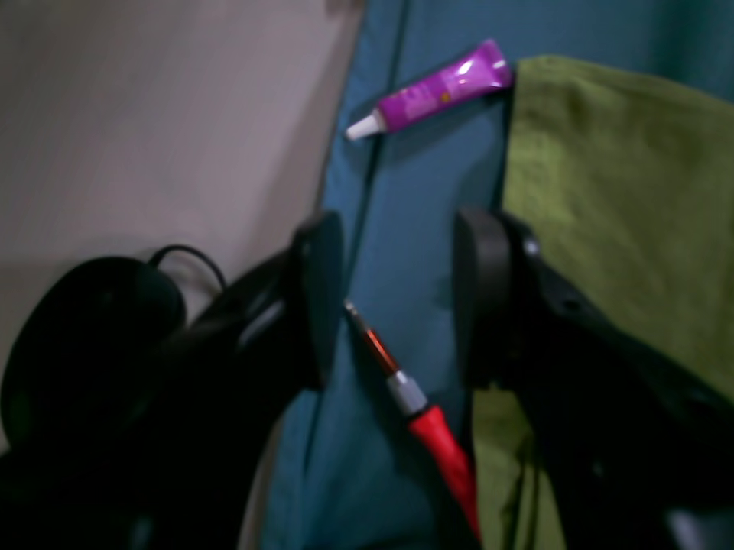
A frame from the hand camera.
- What's the distance to the red-handled screwdriver located at x=420, y=412 from the camera position in cm?
= 18.5
- From the camera, how far is the surface at x=345, y=333 in cm?
= 19.8
- Who's closer to the camera, the surface at x=233, y=173 or the surface at x=693, y=328?
= surface at x=693, y=328
- Who is nearer to the camera, the surface at x=122, y=66 or the surface at x=693, y=361?
= surface at x=693, y=361
- Where along the depth axis is the surface at x=401, y=250, counting from the camera in cm?
= 20.0
